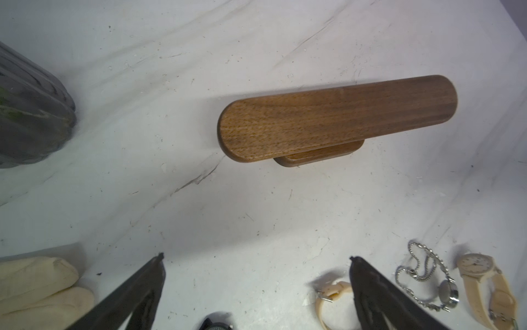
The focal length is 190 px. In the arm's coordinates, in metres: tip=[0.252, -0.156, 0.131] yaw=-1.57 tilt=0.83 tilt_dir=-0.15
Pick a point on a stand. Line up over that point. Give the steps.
Stand: pixel (336, 117)
Spot straight below the gripper: (242, 250)
Offset right in the picture ≈ 0.075 m
Offset up in the picture ≈ 0.107 m
Picture right, in the arm's axes = (cos(yaw), sin(yaw)) = (cos(-1.57), sin(-1.57)) = (0.001, -1.000)
Picture up, in the arm's axes = (-sin(yaw), cos(yaw)) = (1.000, 0.001)
Move = offset right × picture right + offset up × picture up = 0.075 × (0.001, -1.000) + 0.107 × (1.000, 0.001) = (0.107, -0.075) m
Goal = tip + move = (0.252, -0.156) + (0.107, -0.075) = (0.359, -0.231) m
Distance to move = √(0.107² + (-0.075)²) = 0.131 m
Lined up to begin with (within 0.02 m)? 0.131 ≥ 0.02, so no
